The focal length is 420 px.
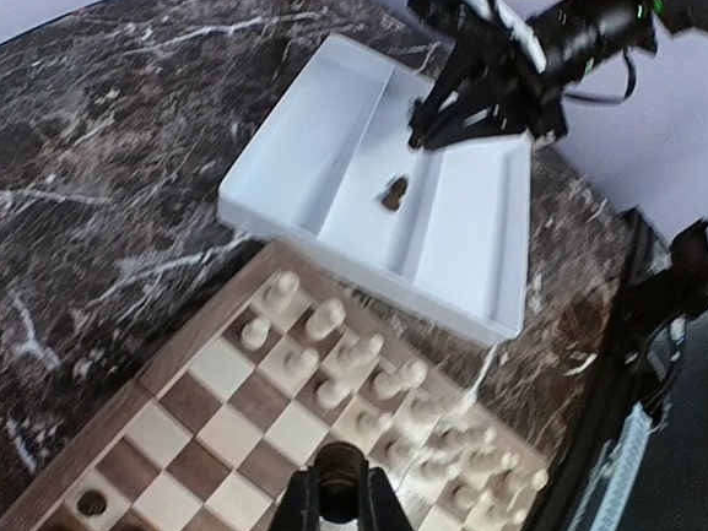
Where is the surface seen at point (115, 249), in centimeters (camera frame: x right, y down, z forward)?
(-17.5, -1.2, 27.6)

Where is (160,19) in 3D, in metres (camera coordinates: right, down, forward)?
(-0.222, -0.289, 0.397)

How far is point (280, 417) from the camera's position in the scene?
0.246 metres

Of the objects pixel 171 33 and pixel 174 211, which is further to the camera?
pixel 171 33

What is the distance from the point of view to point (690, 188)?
518 mm

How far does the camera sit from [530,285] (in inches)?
16.14

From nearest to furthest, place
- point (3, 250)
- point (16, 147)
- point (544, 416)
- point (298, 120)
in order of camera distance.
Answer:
point (3, 250) → point (16, 147) → point (544, 416) → point (298, 120)

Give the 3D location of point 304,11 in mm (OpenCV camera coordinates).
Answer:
(-62, -340, 492)

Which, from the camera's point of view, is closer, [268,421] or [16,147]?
[268,421]

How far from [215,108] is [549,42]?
29.3cm

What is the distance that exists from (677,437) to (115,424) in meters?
0.607

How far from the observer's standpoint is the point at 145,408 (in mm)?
217

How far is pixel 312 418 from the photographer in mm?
253

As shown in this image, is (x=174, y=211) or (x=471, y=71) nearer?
(x=471, y=71)

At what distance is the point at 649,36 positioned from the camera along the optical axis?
0.734 ft

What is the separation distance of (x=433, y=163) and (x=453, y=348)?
0.193 m

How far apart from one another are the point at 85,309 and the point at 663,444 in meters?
0.611

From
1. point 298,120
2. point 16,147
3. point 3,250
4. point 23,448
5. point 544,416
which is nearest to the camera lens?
point 23,448

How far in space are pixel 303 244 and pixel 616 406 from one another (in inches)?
14.82

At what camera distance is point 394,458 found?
0.838 ft

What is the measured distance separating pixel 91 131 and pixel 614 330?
58.6 cm

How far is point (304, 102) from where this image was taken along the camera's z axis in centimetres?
40.5

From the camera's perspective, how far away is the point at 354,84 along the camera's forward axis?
44.5 centimetres
